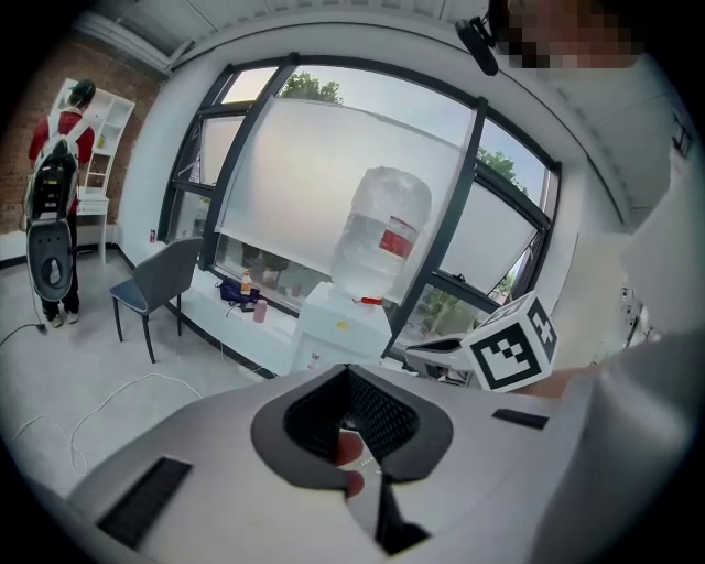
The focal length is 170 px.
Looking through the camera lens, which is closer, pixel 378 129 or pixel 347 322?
pixel 347 322

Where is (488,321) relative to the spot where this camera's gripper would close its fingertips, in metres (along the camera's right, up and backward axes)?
(0.138, 0.013, -0.036)

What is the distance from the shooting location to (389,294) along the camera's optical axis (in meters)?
1.12

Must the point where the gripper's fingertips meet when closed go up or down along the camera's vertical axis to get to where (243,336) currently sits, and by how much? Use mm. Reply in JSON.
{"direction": "down", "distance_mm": 294}

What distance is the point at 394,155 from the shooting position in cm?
94.9

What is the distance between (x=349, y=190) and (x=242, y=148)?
994 mm

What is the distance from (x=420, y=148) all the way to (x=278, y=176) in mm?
1040

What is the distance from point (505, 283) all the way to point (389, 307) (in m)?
1.10

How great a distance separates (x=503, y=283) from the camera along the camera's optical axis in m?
1.17

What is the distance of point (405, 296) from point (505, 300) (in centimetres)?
100.7

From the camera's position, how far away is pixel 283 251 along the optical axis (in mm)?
1174

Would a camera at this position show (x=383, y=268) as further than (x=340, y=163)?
No

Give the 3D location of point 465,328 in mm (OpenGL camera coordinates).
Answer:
(947, -381, -1205)

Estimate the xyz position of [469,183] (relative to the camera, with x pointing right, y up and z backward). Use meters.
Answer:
(0.770, 0.653, -0.856)

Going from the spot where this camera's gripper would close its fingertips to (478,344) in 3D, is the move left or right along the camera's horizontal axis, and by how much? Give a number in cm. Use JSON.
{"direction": "right", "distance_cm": 10.9}

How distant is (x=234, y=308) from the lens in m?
0.97

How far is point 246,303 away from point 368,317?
970 mm

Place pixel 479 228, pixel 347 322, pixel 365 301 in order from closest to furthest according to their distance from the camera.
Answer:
pixel 347 322, pixel 365 301, pixel 479 228

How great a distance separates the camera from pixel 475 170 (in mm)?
834

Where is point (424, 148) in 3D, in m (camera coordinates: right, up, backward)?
(0.505, 0.938, -0.911)

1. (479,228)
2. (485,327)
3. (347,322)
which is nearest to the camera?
(485,327)

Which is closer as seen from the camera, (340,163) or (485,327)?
(485,327)

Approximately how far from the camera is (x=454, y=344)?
0.21 metres

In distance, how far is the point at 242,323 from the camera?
929 millimetres

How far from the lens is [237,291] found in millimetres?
1068

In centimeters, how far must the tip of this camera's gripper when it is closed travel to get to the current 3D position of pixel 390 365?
116.2

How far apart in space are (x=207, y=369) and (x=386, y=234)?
1.32m
